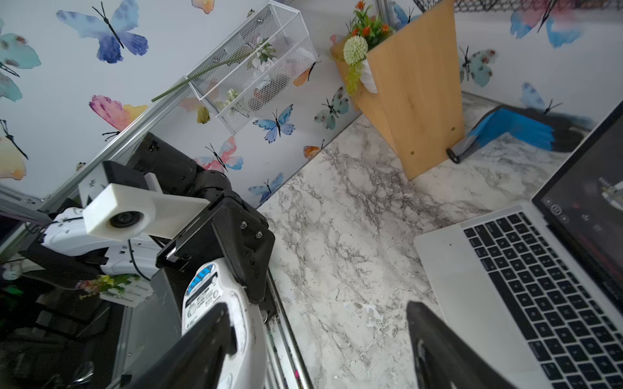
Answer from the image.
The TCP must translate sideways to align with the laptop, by 35 cm to the right.
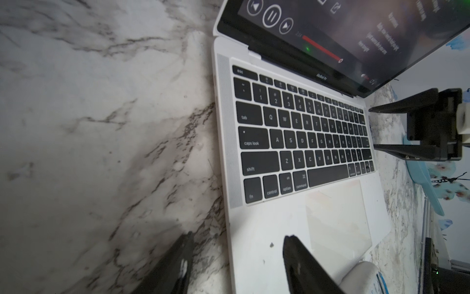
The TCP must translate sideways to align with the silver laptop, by 6 cm to the right.
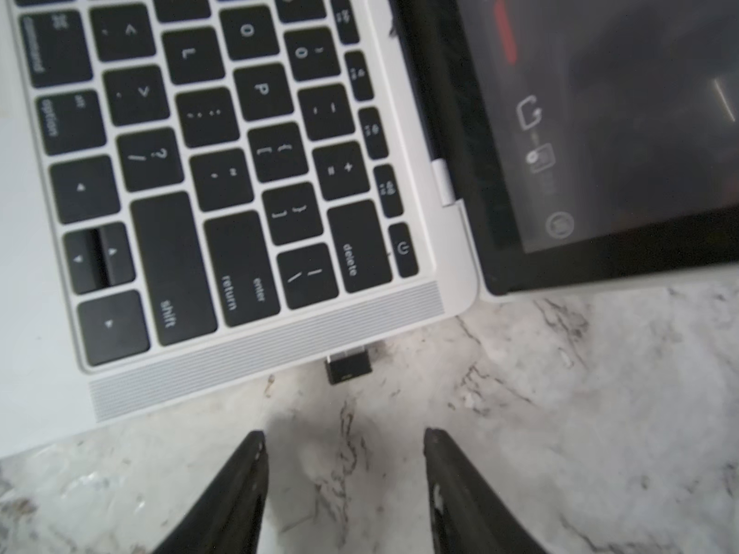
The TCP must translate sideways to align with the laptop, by 4 cm to the left.
